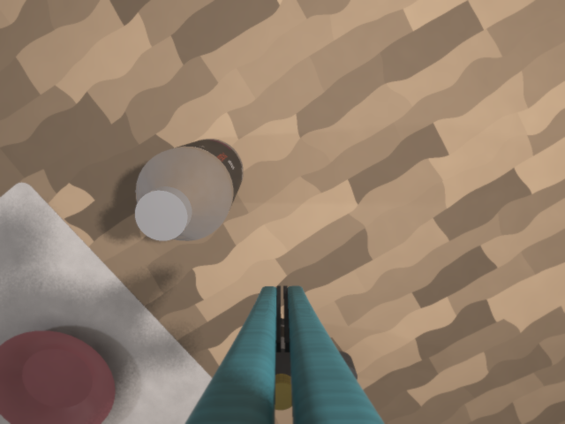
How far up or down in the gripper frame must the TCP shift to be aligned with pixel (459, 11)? 17.1 cm up.
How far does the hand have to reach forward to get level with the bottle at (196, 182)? 10.2 cm.
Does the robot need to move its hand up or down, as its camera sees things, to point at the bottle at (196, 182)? Up.
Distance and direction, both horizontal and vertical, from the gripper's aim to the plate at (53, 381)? 27.3 cm to the left, 23.6 cm down.
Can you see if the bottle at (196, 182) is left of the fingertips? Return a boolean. True
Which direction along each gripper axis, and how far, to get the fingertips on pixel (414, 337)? 16.3 cm to the right, 19.0 cm down, 26.7 cm forward.
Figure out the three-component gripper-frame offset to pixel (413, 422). 17.2 cm to the right, 31.4 cm down, 26.8 cm forward.
